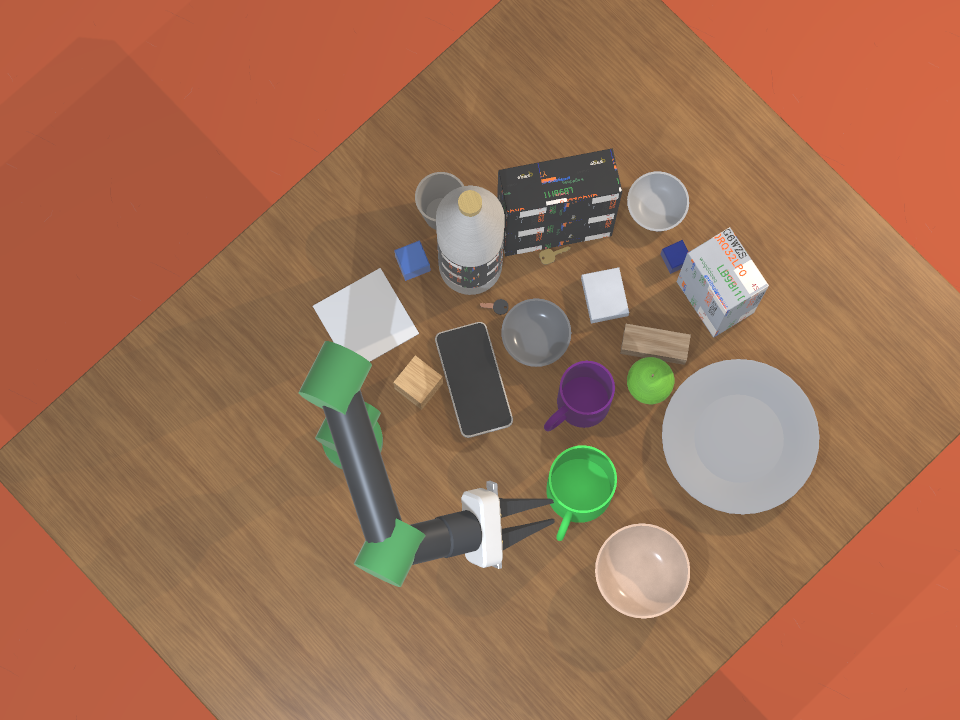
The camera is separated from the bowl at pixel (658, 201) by 3.05m.
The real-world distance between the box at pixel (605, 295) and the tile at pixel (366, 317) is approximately 0.33m.
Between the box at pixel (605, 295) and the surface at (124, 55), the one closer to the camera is the box at pixel (605, 295).
